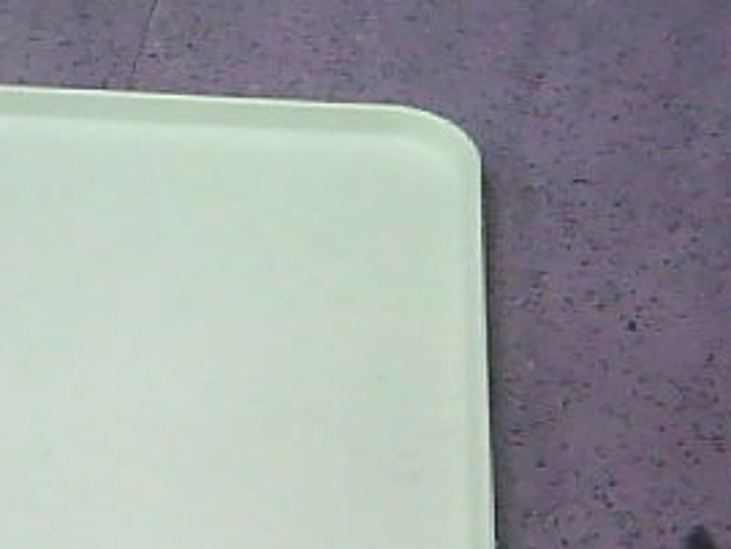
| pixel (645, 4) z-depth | 0.59 m |
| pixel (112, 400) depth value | 0.40 m |
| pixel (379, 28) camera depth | 0.58 m |
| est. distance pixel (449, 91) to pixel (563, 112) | 0.05 m |
